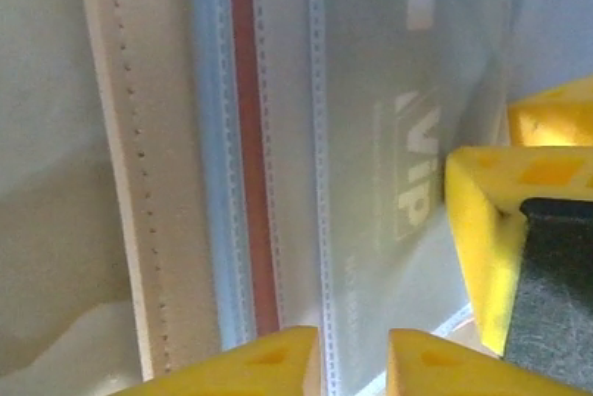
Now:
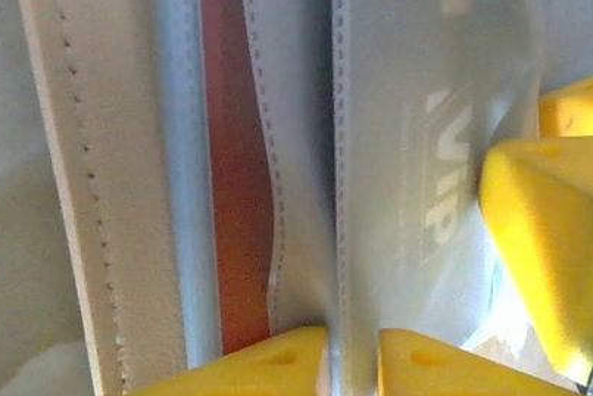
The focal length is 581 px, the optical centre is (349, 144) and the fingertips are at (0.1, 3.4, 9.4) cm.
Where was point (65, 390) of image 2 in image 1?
[109, 345]
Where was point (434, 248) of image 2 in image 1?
[409, 227]
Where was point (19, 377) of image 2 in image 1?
[72, 330]
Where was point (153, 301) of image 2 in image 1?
[191, 272]
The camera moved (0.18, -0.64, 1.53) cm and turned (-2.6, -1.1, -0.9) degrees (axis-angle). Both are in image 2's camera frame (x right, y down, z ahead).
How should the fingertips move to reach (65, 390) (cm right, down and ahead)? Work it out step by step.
In image 1: (109, 345)
Lens distortion: small
Without the rotation = (109, 345) rotated by (2.6, 1.1, 0.9) degrees = (122, 311)
Disparity in y = 311 - 390 = -79 px
Pixels from centre = 311 - 144 = 167 px
Depth = (focal length * move down - pixels from centre * move ahead) / disparity = (581 * (-0.64) - 167 * 1.53) / (-79) = (-371.84 - 255.51) / (-79) = -627.35 / (-79) = 7.9 cm
Right of the camera = (x - centre x) * depth / focal length = (65 - 349) * 7.9 / 581 = -3.9 cm
Down from the camera = (y - centre y) * depth / focal length = (390 - 144) * 7.9 / 581 = 3.3 cm
Offset = (right, down, depth) - fingertips = (-3.9, 3.3, 7.9) - (0.1, 3.4, 9.4) = (-4.0, -0.1, -1.5) cm
Would the fingertips close on that exact spot? maybe
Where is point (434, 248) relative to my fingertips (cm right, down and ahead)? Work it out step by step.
In image 1: (409, 227)
Lens distortion: small
Without the rotation = (409, 227) rotated by (2.6, 1.1, 0.9) degrees = (419, 201)
Disparity in y = 201 - 248 = -47 px
Pixels from centre = 201 - 144 = 57 px
Depth = (focal length * move down - pixels from centre * move ahead) / disparity = (581 * (-0.64) - 57 * 1.53) / (-47) = (-371.84 - 87.21) / (-47) = -459.05 / (-47) = 9.8 cm
Right of the camera = (x - centre x) * depth / focal length = (434 - 349) * 9.8 / 581 = 1.4 cm
Down from the camera = (y - centre y) * depth / focal length = (248 - 144) * 9.8 / 581 = 1.8 cm
Offset = (right, down, depth) - fingertips = (1.4, 1.8, 9.8) - (0.1, 3.4, 9.4) = (1.3, -1.6, 0.4) cm
Would the fingertips close on that exact spot? maybe
